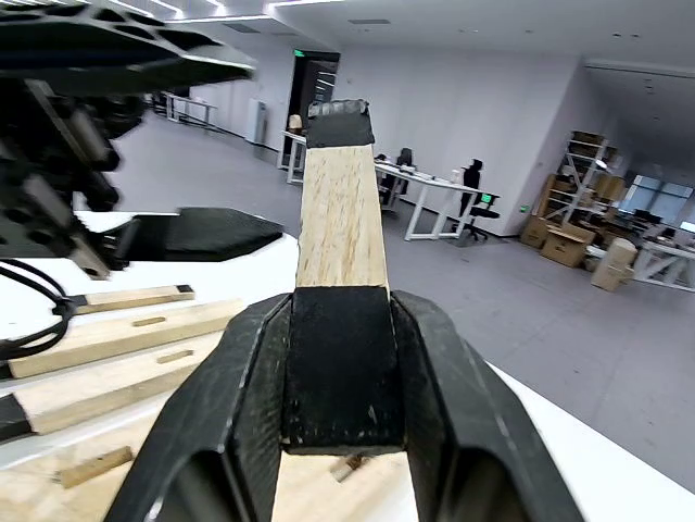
Which one is more distant from the lens: pixel (463,368) or pixel (88,303)?
(A) pixel (463,368)
(B) pixel (88,303)
(B)
Estimate depth: pixel (409,418).
(A) 3 in
(B) 10 in
(C) 5 in
(D) 21 in
(A)
ok so pixel (573,467) and pixel (102,422), which one is further away from the camera in this shot
(A) pixel (102,422)
(B) pixel (573,467)
(B)
